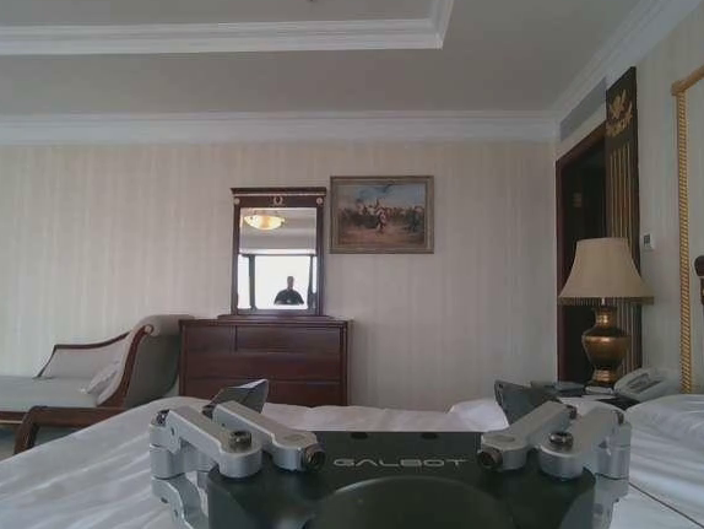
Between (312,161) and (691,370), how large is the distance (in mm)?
2843

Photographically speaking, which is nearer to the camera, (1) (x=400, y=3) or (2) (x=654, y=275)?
(2) (x=654, y=275)

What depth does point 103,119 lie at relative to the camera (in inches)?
151.73

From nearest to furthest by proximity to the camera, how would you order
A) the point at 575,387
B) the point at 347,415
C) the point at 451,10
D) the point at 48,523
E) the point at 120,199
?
the point at 48,523 → the point at 347,415 → the point at 575,387 → the point at 451,10 → the point at 120,199

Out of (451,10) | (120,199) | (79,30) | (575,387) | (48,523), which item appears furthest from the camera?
(120,199)

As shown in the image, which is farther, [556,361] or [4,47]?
[556,361]

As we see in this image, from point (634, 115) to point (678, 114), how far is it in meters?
0.39

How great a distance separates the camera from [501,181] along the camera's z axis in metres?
3.74

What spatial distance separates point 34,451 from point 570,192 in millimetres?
3530

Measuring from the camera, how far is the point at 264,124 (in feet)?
12.62

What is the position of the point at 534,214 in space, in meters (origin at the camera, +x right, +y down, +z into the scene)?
(1.411, -0.387, 3.703)

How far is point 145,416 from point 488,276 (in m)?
2.81

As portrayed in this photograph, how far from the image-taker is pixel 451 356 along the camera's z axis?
3.64 metres

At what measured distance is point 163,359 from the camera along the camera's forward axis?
3355 mm

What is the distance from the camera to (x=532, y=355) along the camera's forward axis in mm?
3596

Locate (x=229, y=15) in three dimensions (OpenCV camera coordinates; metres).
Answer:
(-0.688, -1.408, 2.760)

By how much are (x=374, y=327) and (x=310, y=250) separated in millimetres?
767

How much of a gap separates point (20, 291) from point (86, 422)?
8.647 feet

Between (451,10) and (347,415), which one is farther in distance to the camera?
(451,10)

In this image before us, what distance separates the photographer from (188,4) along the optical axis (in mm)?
2661

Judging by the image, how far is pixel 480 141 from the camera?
12.415 ft

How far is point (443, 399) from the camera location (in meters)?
3.61

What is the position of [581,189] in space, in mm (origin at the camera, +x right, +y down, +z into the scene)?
(1704, -553, 3535)
